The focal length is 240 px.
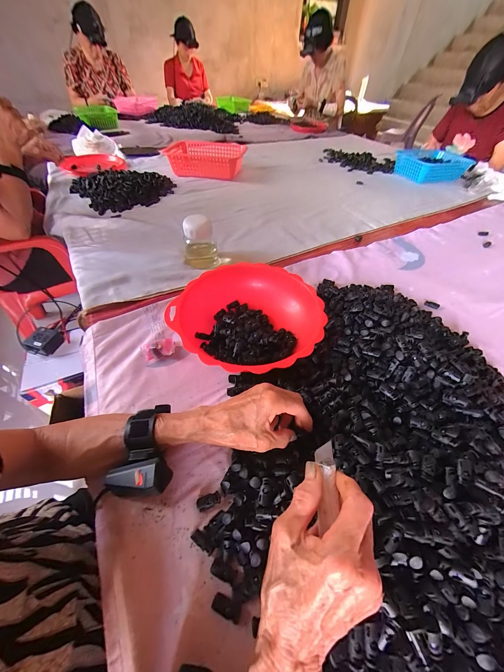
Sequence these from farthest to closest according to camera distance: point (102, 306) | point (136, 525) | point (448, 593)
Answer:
1. point (102, 306)
2. point (136, 525)
3. point (448, 593)

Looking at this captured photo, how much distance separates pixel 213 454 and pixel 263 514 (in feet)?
0.32

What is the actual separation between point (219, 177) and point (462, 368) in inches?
38.33

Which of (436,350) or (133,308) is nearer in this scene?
(436,350)

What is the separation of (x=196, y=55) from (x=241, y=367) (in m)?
2.39

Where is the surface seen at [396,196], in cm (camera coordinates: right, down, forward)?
(55.9, -53.8, 93.8)

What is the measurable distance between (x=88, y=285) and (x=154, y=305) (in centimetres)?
17.1

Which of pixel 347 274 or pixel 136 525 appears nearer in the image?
pixel 136 525

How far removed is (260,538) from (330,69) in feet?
7.76

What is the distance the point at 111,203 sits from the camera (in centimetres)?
75.0

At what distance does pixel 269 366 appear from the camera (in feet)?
1.12

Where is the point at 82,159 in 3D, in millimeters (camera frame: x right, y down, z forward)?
(-705, -734, 1010)

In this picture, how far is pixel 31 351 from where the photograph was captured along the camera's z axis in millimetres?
774

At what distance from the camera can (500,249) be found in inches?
27.09

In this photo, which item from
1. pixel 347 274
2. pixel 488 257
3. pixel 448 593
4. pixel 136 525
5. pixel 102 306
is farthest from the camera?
pixel 488 257

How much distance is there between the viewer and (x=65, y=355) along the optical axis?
80.8cm

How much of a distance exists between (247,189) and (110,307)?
0.67 metres

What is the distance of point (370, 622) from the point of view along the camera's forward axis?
0.21 meters

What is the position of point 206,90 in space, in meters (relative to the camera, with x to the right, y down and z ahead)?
(-0.357, -1.926, 1.908)

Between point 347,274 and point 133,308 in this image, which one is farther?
point 347,274

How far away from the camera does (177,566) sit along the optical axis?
254 millimetres

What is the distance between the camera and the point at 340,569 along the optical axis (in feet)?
0.53

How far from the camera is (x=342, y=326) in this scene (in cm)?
42.5
